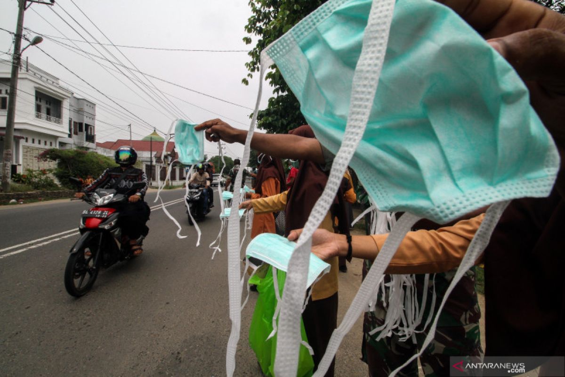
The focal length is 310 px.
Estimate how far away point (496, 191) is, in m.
0.371
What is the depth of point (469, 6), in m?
0.421
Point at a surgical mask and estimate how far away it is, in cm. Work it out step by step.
Location: (282, 254)
Endpoints: (249, 241), (326, 272)
Span in the image = √((326 − 249)² + (272 − 241)²) = 83 px
Actual span ≈ 16.5 cm
Distance from the camera = focal length × actual span ÷ span in the image = 310 × 16.5 ÷ 83 = 61.6 cm
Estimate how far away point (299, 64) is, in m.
0.488
